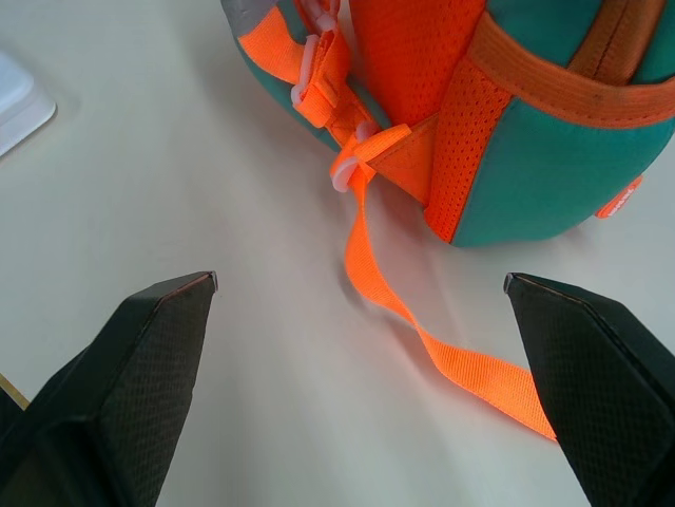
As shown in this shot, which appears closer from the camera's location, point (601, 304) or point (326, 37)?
point (601, 304)

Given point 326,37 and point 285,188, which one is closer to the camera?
point 326,37

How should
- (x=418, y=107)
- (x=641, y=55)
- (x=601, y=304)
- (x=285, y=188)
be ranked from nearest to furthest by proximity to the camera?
(x=601, y=304), (x=641, y=55), (x=418, y=107), (x=285, y=188)

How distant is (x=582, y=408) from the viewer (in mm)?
70

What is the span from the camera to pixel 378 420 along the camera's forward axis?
16.2 cm

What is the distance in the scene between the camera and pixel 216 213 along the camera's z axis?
0.209 meters

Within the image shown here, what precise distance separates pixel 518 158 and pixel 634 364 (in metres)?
0.083

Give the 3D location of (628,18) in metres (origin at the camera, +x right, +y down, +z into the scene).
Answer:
(0.069, -0.055, 0.095)

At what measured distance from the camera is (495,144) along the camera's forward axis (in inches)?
5.02

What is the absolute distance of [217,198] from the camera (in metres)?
0.214

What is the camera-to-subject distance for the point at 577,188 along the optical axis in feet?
0.440

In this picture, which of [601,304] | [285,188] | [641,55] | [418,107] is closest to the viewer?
[601,304]

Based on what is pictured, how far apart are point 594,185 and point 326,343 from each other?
11.5 cm

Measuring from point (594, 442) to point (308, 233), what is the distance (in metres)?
0.150

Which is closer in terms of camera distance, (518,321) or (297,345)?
(518,321)

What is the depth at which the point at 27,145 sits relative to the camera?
0.777 feet

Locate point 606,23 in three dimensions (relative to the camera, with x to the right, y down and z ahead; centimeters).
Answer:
(6.6, -5.5, 9.8)

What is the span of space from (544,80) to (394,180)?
68mm

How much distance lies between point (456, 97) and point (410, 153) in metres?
0.031

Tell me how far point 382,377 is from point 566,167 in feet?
0.334

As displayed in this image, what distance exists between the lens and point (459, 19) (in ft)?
0.370

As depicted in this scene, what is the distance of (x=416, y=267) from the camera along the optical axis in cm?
18.7

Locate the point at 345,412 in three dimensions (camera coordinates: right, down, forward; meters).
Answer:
(0.006, 0.063, 0.165)
